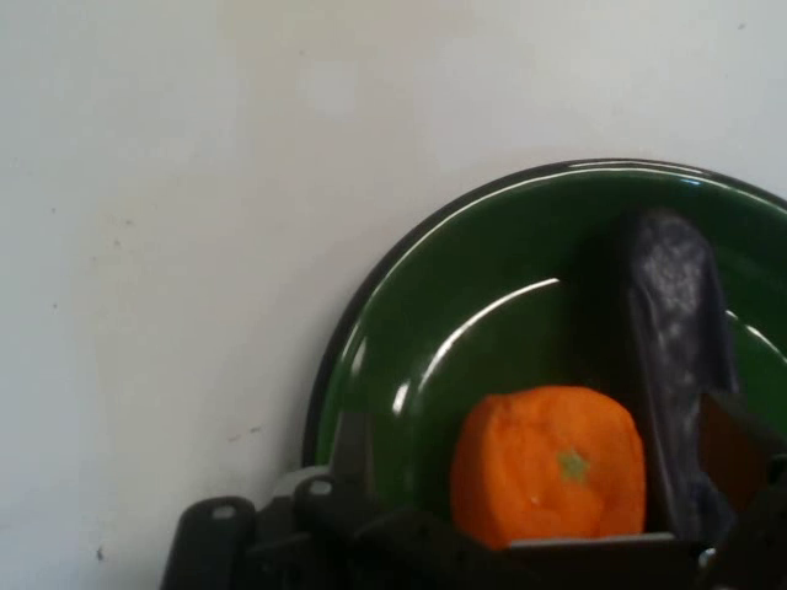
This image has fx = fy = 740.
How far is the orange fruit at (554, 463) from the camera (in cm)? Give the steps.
Real size ~ 5.4 cm
Edge pixels: (450, 475), (645, 454)
Size in the image = sqrt((645 - 450)**2 + (475 - 454)**2) = 196 px
Distance from the camera = focal length * real size / size in the image = 740 * 5.4 / 196 = 20.4 cm
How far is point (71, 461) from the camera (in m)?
0.229
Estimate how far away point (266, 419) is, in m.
0.237
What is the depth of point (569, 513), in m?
0.193
